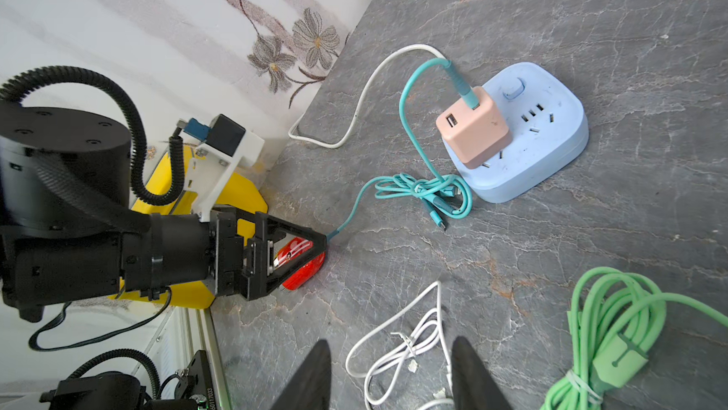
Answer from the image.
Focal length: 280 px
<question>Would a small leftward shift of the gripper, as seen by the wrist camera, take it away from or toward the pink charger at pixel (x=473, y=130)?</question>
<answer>Away from.</answer>
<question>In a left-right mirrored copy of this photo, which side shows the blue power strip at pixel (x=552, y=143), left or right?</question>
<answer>Left.</answer>
